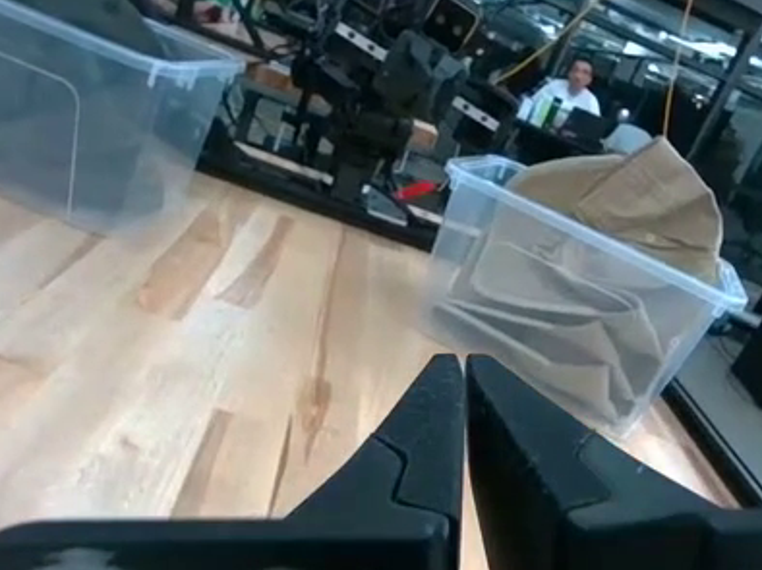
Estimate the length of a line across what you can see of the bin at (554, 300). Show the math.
Physical size ≈ 22.0 cm
Edge pixels: (438, 240), (686, 358)
Size in pixels = √((686 − 438)² + (358 − 240)²) = 275 px
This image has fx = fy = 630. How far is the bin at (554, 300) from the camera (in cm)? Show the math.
Depth = focal length × physical size / size in pixels = 630 × 22.0 / 275 = 50.4 cm
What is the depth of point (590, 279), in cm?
49.0
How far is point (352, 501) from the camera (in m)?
0.060
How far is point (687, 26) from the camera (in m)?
5.025
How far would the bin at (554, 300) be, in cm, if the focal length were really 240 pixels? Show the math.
Depth = focal length × physical size / size in pixels = 240 × 22.0 / 275 = 19.2 cm
